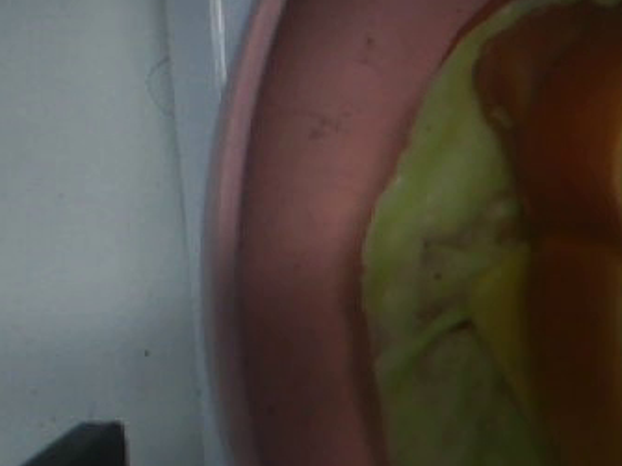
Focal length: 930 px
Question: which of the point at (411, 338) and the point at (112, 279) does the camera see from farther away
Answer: The point at (112, 279).

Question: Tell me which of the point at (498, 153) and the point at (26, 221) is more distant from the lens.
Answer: The point at (26, 221).

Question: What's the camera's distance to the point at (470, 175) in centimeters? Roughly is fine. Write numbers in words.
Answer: Fifteen centimetres.

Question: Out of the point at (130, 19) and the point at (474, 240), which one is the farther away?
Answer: The point at (130, 19).

